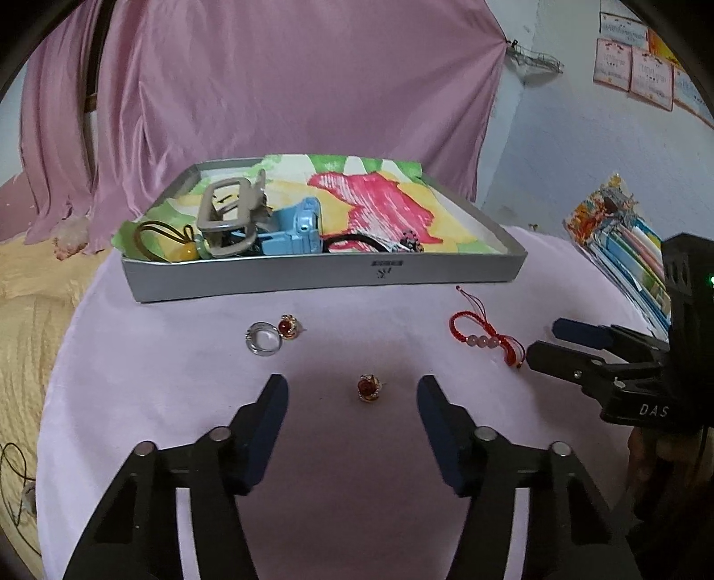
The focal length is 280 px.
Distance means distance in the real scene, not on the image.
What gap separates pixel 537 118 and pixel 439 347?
4.679 ft

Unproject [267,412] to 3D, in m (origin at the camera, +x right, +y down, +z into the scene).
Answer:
(-0.029, 0.034, 0.085)

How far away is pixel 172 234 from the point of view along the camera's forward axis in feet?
0.637

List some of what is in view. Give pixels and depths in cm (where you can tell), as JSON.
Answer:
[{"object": "box", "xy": [321, 272], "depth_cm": 17.7}, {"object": "clear ring", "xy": [263, 338]}]

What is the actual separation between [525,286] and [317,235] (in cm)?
22.9

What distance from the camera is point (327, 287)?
0.192m

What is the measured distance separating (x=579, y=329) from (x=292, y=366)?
22.7 cm

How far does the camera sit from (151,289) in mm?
145

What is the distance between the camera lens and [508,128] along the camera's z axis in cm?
101.3

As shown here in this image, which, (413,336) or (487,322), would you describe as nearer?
(413,336)

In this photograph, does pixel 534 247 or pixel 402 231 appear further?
pixel 534 247

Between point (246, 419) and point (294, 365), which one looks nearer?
point (246, 419)

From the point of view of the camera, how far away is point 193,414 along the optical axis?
11.1 cm

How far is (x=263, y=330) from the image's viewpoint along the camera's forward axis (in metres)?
0.157

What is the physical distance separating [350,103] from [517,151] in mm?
881

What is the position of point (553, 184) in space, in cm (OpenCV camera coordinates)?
(89.6, -56.9, 88.7)

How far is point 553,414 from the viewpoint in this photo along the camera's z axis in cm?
14.5

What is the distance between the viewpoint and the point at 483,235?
29.2cm
